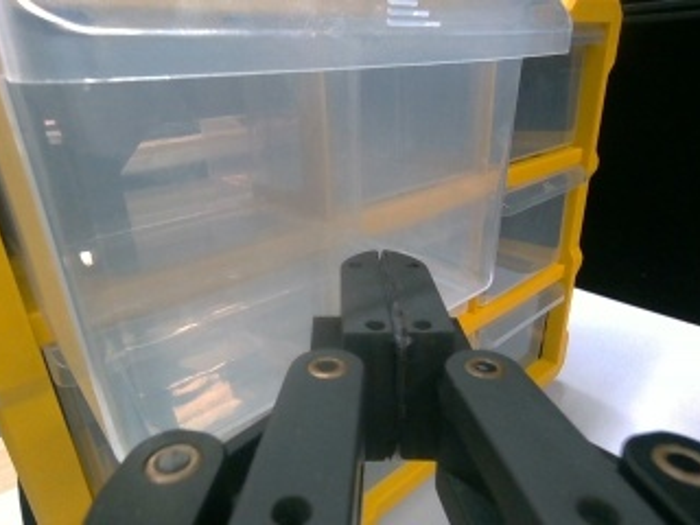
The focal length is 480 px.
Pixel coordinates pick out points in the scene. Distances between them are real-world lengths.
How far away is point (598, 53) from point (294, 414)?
14.03 inches

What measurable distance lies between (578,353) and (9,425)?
18.90 inches

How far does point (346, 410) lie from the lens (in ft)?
0.21

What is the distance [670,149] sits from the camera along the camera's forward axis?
0.86 metres

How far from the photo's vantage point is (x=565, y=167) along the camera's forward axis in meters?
0.34

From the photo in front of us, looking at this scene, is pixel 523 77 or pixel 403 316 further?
pixel 523 77

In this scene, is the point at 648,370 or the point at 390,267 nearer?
the point at 390,267

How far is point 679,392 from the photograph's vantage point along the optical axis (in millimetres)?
426

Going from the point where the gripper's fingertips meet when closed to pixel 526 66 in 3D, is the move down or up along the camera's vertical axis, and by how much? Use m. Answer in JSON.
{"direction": "up", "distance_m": 0.124}

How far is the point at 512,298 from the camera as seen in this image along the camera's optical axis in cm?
35.2

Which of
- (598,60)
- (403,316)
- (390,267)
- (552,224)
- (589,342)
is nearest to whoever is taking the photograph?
(403,316)

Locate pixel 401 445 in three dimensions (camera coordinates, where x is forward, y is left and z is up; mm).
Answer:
(89, -9, -34)

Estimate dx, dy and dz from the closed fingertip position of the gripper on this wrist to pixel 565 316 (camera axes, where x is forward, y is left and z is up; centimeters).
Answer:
(30.1, -18.0, -3.9)

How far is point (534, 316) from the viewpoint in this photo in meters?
0.37

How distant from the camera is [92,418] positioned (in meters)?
0.16

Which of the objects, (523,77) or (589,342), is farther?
(589,342)

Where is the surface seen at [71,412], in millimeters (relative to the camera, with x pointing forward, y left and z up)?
(155, 94, -50)

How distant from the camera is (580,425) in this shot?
0.39m

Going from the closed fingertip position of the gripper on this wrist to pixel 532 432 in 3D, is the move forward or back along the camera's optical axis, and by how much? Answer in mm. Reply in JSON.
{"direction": "back", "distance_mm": 52}

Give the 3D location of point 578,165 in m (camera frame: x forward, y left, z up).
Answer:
(0.357, -0.169, 0.072)

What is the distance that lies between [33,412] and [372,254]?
0.383 feet

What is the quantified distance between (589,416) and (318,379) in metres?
0.40

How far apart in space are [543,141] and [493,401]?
0.30 m

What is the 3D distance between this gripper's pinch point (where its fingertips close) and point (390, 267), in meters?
0.01

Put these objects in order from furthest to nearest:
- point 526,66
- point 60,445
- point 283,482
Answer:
point 526,66 → point 60,445 → point 283,482

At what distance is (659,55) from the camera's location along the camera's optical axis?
83.9 cm

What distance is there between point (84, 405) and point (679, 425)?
43.3 cm
